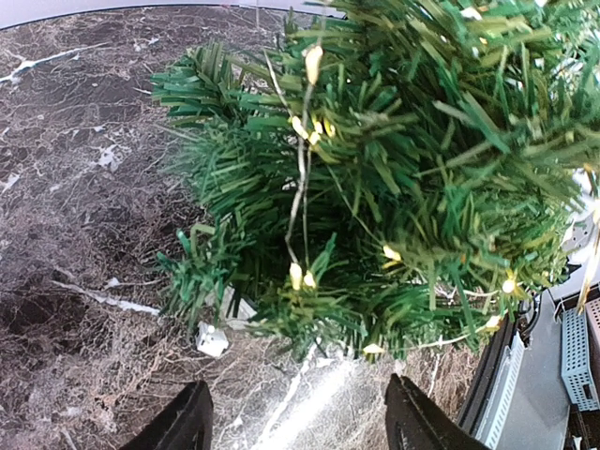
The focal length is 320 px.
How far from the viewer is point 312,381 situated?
0.257 meters

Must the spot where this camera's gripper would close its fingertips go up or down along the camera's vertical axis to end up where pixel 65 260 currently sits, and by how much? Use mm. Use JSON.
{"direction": "up", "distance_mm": 29}

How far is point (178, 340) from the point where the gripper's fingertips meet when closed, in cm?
15.4

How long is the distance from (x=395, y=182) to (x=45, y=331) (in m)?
0.229

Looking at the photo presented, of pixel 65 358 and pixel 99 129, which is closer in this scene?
pixel 65 358

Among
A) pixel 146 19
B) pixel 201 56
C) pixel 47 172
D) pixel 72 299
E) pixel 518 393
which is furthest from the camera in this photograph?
pixel 518 393

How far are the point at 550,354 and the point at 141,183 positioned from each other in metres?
0.891

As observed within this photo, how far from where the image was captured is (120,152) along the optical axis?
25.4cm

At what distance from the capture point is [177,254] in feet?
0.807

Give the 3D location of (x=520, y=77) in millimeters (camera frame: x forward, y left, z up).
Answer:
(77, -73, 48)

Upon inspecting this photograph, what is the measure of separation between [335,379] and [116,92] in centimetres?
35.2

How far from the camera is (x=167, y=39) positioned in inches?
13.62

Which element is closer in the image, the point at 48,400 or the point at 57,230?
the point at 48,400

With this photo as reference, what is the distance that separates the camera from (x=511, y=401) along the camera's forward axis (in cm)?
39.9

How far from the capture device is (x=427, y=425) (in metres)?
0.060

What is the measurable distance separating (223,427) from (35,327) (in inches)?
6.04

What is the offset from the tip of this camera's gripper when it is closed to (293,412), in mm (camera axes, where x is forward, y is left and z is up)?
(143, 1, -99)

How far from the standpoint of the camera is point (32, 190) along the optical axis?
0.645 feet

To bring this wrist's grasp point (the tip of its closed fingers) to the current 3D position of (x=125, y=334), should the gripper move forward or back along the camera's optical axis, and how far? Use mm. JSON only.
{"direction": "forward", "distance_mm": 106}

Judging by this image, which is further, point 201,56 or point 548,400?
point 548,400

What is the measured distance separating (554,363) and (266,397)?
2.560ft

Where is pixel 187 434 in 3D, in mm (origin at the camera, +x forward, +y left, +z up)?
(61, 24, -48)

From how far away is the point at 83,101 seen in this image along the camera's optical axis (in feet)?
0.824

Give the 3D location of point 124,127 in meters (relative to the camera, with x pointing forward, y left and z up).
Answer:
(0.265, 0.158, 0.093)

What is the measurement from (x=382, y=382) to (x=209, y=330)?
0.614 ft

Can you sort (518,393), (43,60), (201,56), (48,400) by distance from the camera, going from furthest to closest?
(518,393)
(43,60)
(48,400)
(201,56)

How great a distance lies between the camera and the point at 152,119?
286mm
